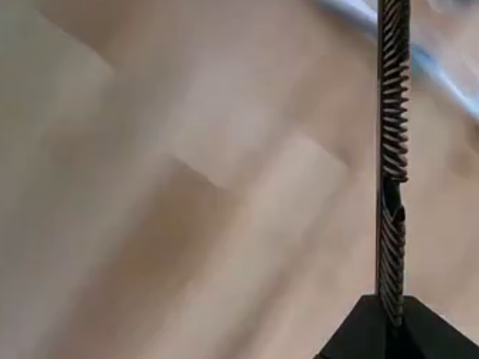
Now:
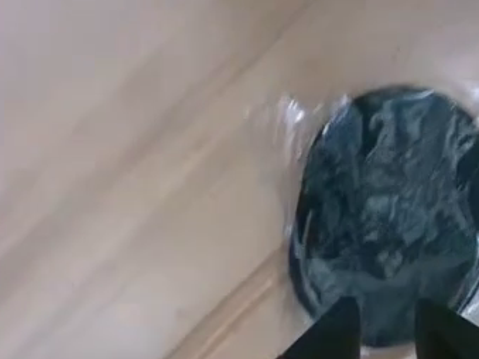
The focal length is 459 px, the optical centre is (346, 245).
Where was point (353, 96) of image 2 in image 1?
out of view
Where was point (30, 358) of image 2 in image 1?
out of view
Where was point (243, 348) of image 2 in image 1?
out of view
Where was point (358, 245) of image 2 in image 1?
out of view
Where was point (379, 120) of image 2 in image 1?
out of view
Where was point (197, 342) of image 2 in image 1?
out of view
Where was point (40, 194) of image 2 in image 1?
out of view
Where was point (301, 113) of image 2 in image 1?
out of view
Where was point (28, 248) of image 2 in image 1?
out of view
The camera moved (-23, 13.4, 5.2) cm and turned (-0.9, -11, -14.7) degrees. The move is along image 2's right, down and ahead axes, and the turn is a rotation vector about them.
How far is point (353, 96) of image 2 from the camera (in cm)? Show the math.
In image 1: out of view, so can't triangulate
Estimated depth: about 16.4 cm
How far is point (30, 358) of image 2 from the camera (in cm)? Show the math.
In image 1: out of view, so can't triangulate
Estimated depth: about 16.0 cm
